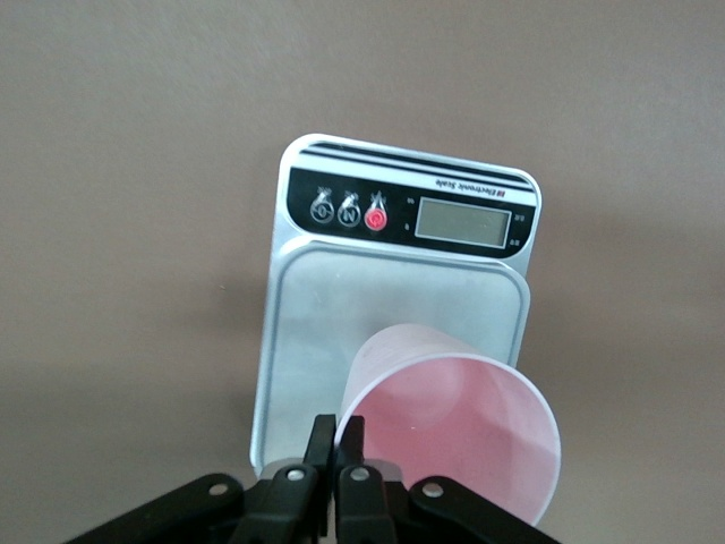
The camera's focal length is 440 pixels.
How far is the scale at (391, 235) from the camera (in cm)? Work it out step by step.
Physical size ≈ 14.3 cm
Edge pixels: (266, 301), (524, 330)
Size in the image = √((524 - 266)² + (330 - 301)²) = 260 px
Depth = focal length × physical size / size in the image = 440 × 14.3 / 260 = 24.2 cm
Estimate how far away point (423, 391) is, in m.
0.220
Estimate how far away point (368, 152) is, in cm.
23.0
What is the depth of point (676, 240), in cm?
28.8
